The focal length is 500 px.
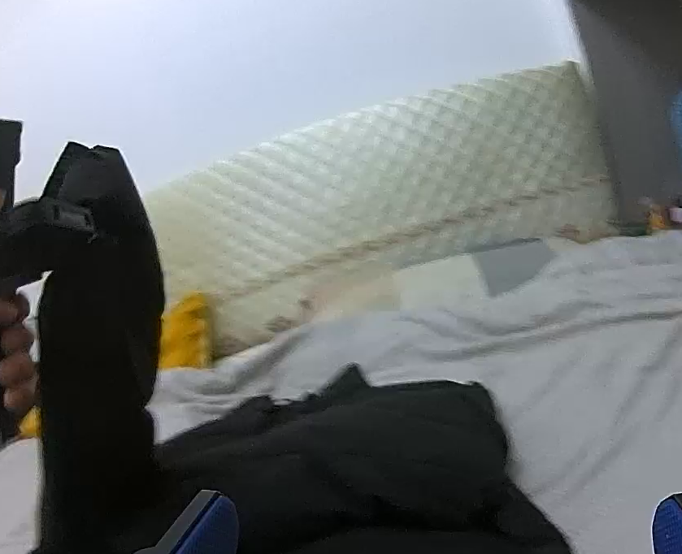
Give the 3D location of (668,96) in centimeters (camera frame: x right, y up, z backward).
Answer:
(87.6, 55.4, -112.8)

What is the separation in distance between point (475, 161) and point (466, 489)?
1.007 metres

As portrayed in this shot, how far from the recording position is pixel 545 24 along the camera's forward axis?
121.6 cm

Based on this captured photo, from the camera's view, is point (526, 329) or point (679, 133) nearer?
point (526, 329)

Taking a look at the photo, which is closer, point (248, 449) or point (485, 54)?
point (248, 449)

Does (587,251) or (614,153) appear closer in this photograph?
(587,251)

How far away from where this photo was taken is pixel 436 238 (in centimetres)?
124.7

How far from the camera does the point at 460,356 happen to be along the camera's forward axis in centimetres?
70.6

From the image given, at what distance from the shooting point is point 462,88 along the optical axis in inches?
46.79

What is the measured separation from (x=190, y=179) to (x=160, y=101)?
28.8 centimetres

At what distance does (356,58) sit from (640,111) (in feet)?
2.586

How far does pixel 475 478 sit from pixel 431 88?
1.156 meters

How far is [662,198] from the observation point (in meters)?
1.181

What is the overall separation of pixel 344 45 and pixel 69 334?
3.840 ft

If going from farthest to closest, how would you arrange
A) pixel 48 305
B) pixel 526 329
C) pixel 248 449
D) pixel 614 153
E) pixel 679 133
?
pixel 614 153, pixel 679 133, pixel 526 329, pixel 248 449, pixel 48 305

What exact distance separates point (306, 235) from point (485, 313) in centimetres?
64.5

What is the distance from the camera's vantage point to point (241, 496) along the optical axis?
14.84 inches

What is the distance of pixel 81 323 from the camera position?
1.160 ft

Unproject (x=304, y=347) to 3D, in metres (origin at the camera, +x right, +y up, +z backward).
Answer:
(-0.065, -0.120, -0.868)

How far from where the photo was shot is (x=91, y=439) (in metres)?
0.373

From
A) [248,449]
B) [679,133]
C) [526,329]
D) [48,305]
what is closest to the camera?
[48,305]

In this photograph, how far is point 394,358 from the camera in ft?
2.511

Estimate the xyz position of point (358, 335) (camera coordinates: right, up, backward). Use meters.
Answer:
(0.028, -0.097, -0.839)
